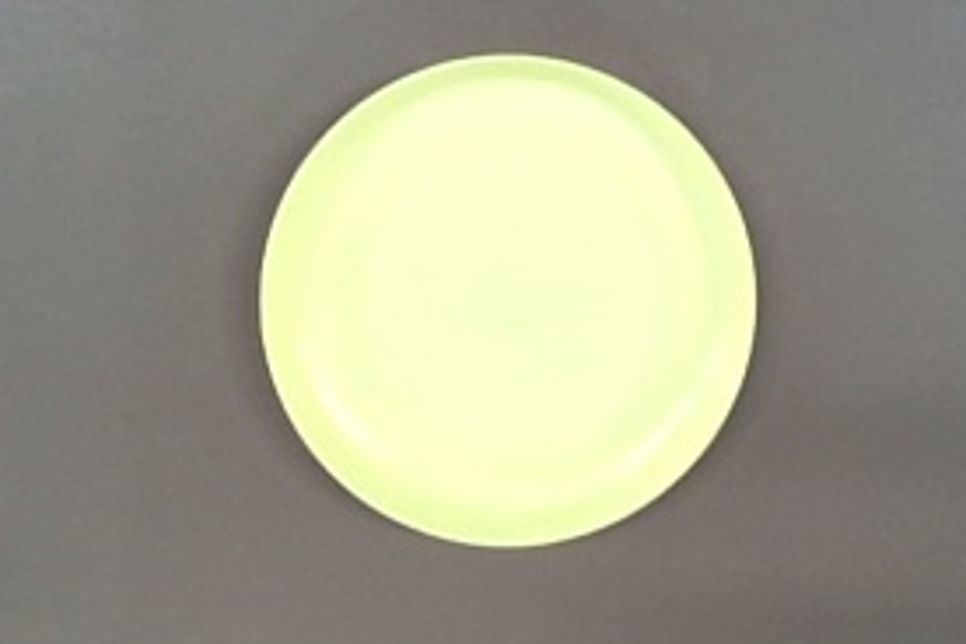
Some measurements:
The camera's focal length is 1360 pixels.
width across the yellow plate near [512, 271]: 7.3in
